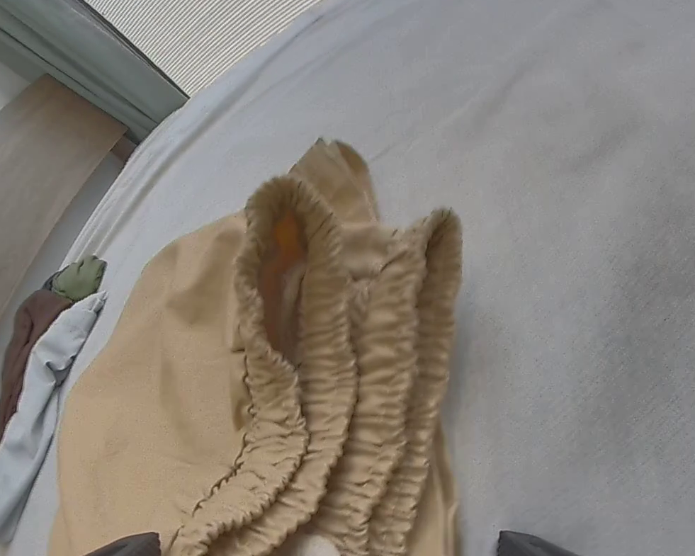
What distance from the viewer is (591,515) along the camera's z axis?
67mm

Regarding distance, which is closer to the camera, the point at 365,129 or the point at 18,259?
the point at 365,129

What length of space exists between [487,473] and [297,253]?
0.087 meters

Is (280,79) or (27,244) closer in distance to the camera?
(280,79)

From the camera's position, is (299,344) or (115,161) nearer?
(299,344)

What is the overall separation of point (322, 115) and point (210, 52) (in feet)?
3.757

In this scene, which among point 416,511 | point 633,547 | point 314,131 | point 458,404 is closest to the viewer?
point 633,547

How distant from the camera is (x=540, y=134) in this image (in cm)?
15.0

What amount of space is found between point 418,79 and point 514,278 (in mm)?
193

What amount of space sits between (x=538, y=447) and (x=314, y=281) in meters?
0.079

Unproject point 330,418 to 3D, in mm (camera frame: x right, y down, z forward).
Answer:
(-4, 38, 94)

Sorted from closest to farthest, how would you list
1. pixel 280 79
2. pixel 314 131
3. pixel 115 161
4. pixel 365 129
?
1. pixel 365 129
2. pixel 314 131
3. pixel 280 79
4. pixel 115 161

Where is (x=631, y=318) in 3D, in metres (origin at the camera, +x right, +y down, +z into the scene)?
(0.080, 0.008, 0.088)

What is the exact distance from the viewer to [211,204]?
0.345 metres

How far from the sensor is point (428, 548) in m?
0.078

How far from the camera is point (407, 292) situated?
10.0 centimetres

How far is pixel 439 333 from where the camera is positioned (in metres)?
0.104

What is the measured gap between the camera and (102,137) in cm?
116.5

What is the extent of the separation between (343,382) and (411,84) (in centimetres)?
23.2

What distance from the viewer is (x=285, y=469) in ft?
0.277

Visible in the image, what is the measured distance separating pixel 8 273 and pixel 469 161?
115.3 centimetres

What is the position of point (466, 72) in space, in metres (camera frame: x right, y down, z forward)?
(0.075, -0.133, 0.222)

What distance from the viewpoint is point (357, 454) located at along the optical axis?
8.9cm
